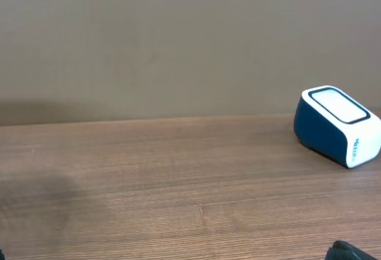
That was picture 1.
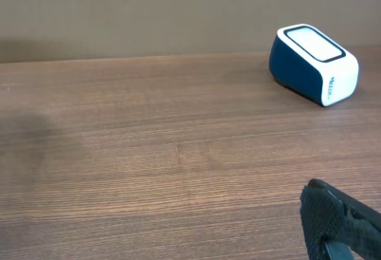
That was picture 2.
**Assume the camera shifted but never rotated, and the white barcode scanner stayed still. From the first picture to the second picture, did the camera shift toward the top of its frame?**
no

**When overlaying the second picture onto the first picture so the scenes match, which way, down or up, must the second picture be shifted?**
down

